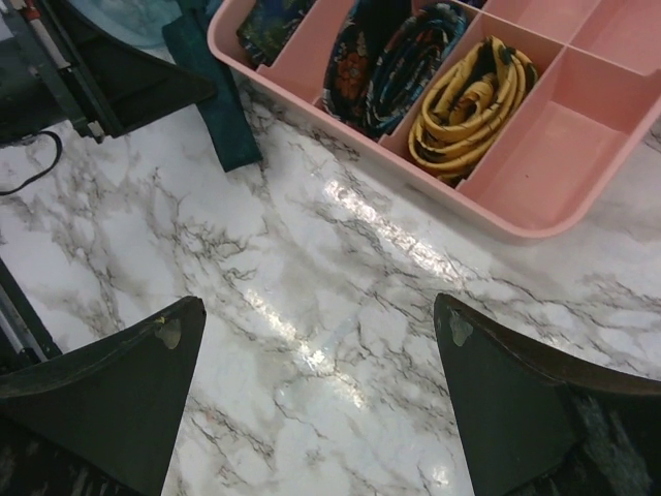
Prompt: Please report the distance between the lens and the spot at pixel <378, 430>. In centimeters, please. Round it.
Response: Around 31cm

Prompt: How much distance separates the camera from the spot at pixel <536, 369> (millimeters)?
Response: Around 79mm

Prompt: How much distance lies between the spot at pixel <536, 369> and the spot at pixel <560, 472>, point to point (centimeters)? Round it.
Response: Around 2cm

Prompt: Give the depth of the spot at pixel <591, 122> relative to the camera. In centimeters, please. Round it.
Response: Around 29cm

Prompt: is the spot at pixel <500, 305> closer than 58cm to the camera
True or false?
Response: True

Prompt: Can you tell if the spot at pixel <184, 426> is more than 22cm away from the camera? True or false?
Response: True

